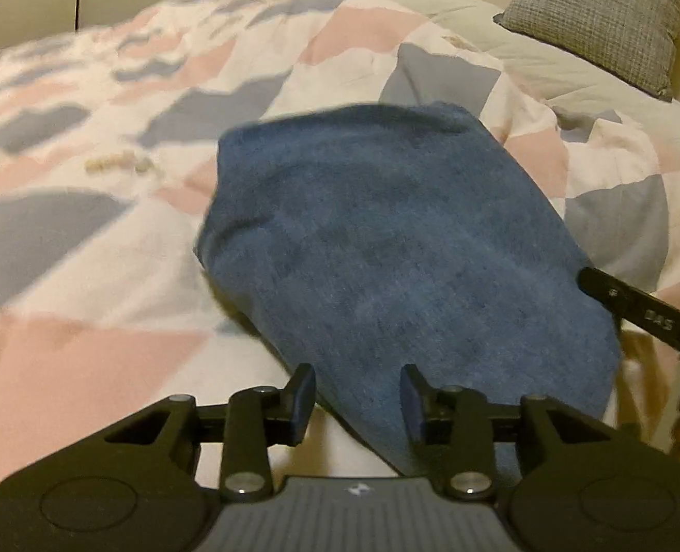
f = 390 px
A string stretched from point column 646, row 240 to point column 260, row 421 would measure 35.7 centimeters.
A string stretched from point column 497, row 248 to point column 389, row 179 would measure 7.5 centimeters.
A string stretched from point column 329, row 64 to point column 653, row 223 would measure 37.9 centimeters.
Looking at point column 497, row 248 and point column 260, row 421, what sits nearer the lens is point column 260, row 421.
